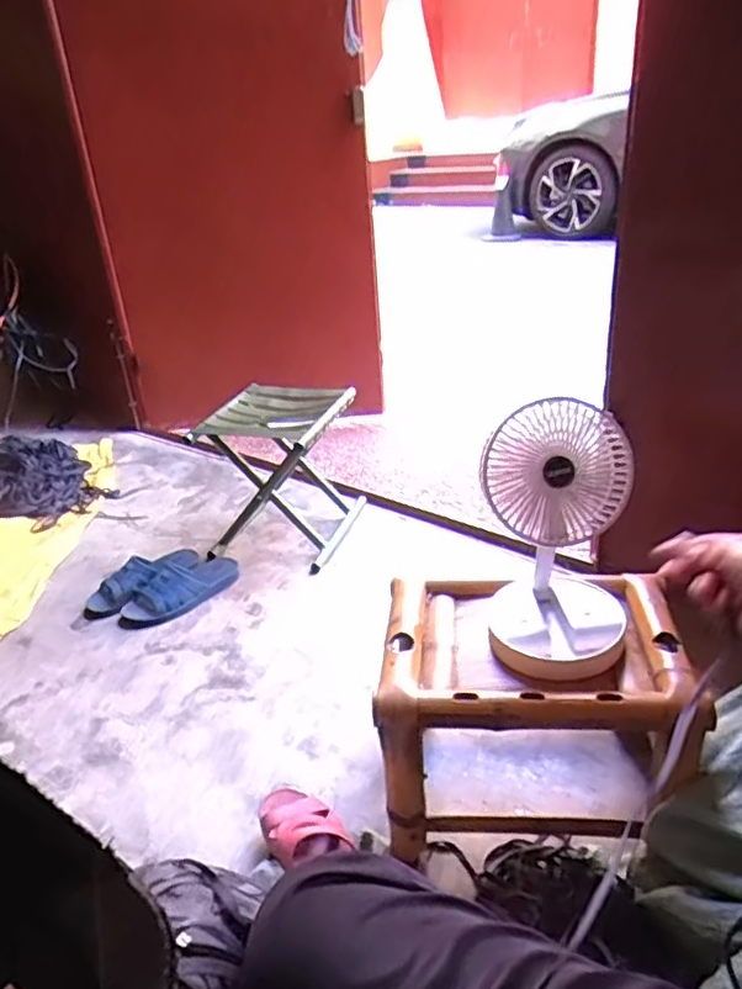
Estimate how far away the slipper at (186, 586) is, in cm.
142.8
